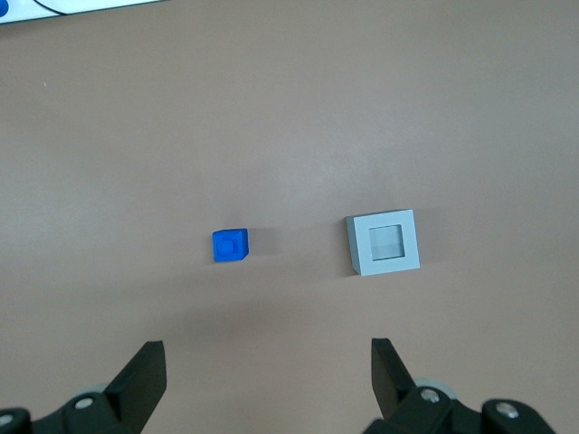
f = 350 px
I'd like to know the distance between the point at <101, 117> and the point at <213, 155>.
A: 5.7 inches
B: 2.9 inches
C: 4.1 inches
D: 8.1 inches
D
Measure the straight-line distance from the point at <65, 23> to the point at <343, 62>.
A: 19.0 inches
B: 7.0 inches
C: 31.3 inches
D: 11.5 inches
A
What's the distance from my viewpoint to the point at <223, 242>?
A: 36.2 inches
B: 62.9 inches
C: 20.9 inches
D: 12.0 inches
C
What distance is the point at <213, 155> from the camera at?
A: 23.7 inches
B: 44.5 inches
A
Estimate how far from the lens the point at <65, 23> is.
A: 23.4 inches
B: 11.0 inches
A
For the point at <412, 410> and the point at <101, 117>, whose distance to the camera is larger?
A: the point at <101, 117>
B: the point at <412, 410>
A
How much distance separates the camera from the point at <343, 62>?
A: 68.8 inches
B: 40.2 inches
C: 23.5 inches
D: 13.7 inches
C
